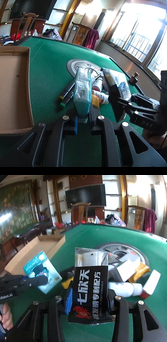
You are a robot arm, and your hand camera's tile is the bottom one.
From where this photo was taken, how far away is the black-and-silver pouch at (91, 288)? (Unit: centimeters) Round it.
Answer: roughly 9 centimeters
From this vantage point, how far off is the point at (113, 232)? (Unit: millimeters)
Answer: roughly 465 millimeters
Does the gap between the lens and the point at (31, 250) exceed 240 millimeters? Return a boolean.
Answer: true
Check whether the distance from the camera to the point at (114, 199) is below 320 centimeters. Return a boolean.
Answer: true
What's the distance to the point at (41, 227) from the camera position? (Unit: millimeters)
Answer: roughly 1500 millimeters
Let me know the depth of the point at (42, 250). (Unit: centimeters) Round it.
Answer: roughly 34 centimeters
